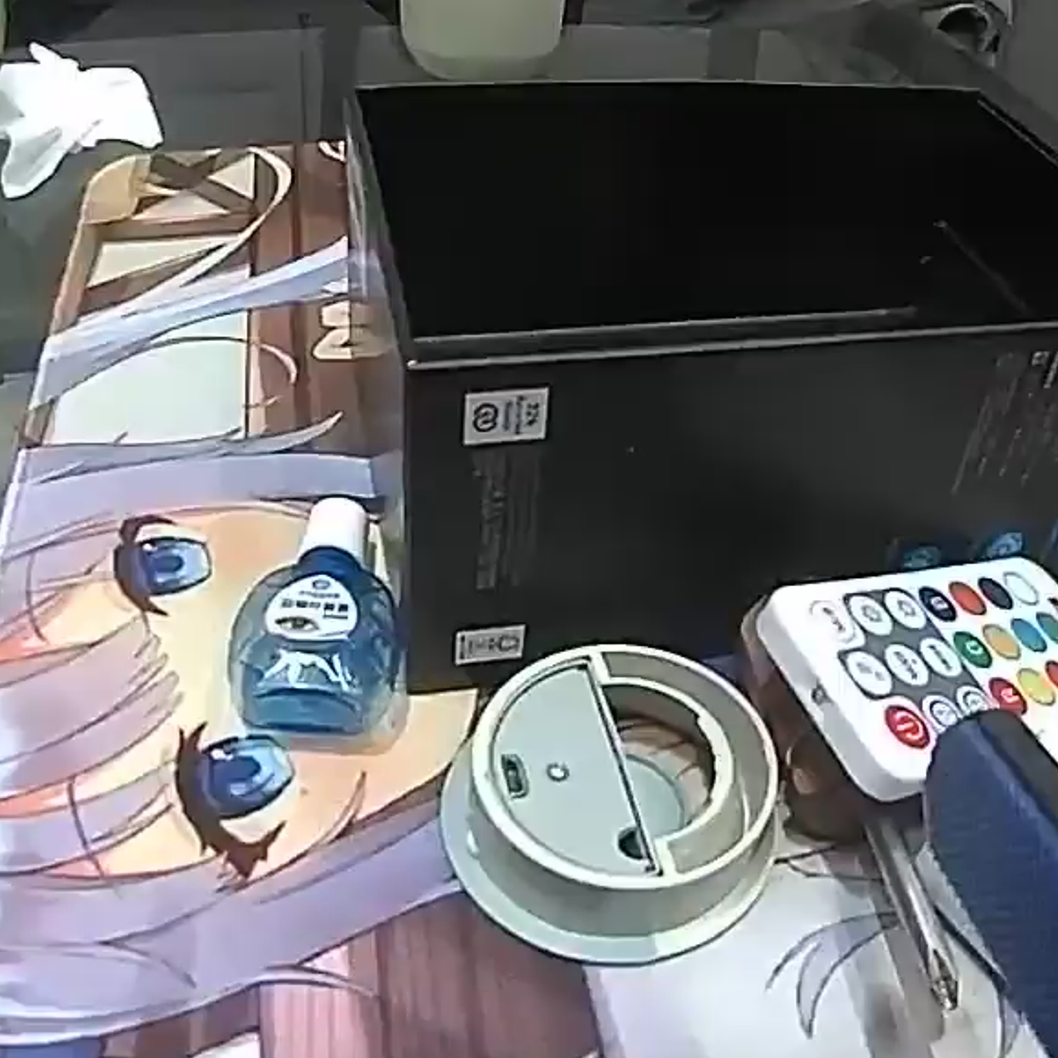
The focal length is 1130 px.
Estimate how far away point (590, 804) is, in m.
0.167
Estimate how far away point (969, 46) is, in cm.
87.6
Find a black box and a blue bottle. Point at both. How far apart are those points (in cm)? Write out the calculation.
Black box: pixel (734, 407), depth ≈ 17.5 cm
Blue bottle: pixel (317, 639), depth ≈ 19.2 cm
Difference in the image plane ≈ 8.0 cm
Depth difference = 19.2 − 17.5 = 1.7 cm
Total distance = √(difference in the image plane² + depth difference²) = √(8.0² + 1.7²) = 8.2 cm
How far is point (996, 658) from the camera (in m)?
0.180
